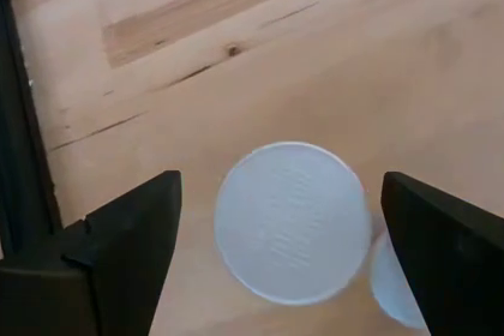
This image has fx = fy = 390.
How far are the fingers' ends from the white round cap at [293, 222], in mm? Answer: Roughly 10 mm.
